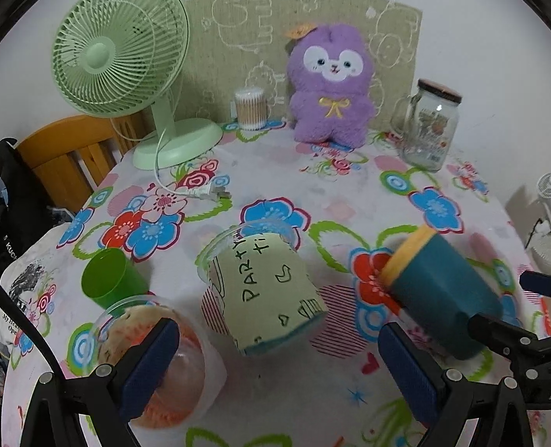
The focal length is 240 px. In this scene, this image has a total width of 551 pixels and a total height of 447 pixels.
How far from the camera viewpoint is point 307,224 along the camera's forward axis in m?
0.247

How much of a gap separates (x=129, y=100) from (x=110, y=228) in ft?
0.570

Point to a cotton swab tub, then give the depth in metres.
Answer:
(251, 109), 0.393 metres

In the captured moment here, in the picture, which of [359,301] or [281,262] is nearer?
[281,262]

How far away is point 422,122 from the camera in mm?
282

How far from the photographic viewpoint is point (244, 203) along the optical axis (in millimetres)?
274

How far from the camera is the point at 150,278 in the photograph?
0.677ft

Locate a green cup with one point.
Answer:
[113, 278]

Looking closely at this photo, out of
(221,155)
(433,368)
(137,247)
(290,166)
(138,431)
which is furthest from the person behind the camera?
(221,155)

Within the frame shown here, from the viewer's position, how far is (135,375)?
6.0cm

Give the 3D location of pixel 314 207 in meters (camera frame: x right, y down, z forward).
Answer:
(0.043, -0.019, 0.265)

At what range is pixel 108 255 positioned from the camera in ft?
0.580

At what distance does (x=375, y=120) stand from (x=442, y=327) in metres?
0.412

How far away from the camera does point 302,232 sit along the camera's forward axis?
240 millimetres

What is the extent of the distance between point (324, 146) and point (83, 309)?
397 millimetres

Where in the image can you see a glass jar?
(430, 125)

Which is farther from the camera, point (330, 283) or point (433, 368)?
point (330, 283)

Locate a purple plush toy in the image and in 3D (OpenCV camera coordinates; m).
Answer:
(329, 86), at (0.078, -0.206, 0.307)

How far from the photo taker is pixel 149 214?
0.891 ft

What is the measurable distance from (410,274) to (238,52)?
44.1 centimetres

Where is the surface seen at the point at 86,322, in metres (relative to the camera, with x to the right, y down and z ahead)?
(-0.193, 0.093, 0.169)

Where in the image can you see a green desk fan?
(127, 70)
